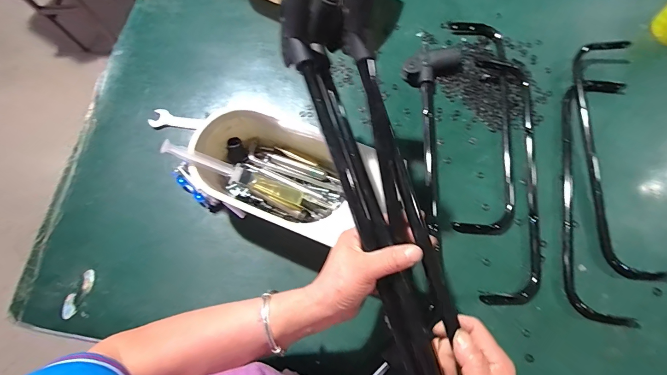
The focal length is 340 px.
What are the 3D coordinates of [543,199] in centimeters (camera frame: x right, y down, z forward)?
(30.4, 1.8, 49.2)

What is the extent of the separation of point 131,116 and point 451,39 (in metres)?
0.553

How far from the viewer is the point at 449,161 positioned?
526 mm

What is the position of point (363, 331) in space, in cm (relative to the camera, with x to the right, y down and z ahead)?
(4.1, 19.4, 46.0)

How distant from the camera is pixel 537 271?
46.3 cm

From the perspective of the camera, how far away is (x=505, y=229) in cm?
48.9

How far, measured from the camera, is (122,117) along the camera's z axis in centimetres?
55.2

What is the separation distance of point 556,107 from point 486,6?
0.733 feet

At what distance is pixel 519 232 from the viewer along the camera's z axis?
0.482 m

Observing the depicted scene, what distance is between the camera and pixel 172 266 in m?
0.502

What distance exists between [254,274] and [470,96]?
17.52 inches

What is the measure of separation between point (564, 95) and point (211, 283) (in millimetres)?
618

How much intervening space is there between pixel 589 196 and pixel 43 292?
793 mm

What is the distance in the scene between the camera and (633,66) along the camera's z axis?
0.557m

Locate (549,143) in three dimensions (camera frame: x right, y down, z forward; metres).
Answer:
(0.331, -0.067, 0.520)

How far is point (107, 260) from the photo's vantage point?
50.0 centimetres

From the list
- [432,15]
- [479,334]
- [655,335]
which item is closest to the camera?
[479,334]

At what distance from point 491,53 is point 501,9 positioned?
9.8 centimetres

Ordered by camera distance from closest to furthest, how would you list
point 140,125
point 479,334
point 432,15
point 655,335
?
point 479,334 → point 655,335 → point 140,125 → point 432,15

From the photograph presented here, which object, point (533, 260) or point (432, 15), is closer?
point (533, 260)

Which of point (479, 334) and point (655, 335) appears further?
point (655, 335)

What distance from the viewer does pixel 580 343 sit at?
439mm
